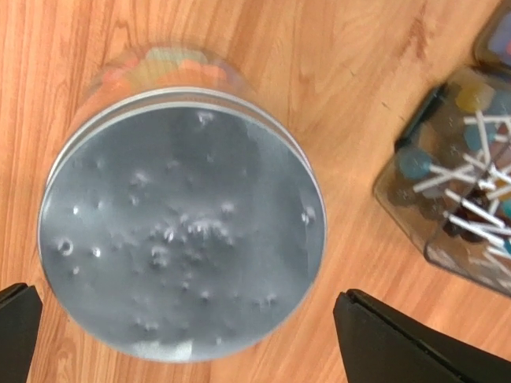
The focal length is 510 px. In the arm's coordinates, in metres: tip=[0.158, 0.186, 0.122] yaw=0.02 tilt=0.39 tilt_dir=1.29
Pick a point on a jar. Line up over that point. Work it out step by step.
Jar: at (181, 239)
Going straight down, the gripper lands at: (186, 289)
Gap right in the picture ≈ -0.001 m
Gap up in the picture ≈ 0.015 m
Picture right, in the arm's axes = (cos(yaw), sin(yaw)) = (cos(0.02), sin(0.02)) = (1.000, 0.020)
Picture up, in the arm's axes = (-sin(yaw), cos(yaw)) = (-0.020, 1.000)
Move = gap right × picture right + gap up × picture up = -0.001 × (1.000, 0.020) + 0.015 × (-0.020, 1.000) = (-0.001, 0.015) m
New position = tip + move = (0.158, 0.186) + (-0.001, 0.015) = (0.157, 0.201) m
Distance to move = √((-0.001)² + 0.015²) = 0.015 m
Lined up before moving (within 0.02 m)? 0.015 < 0.02, so yes
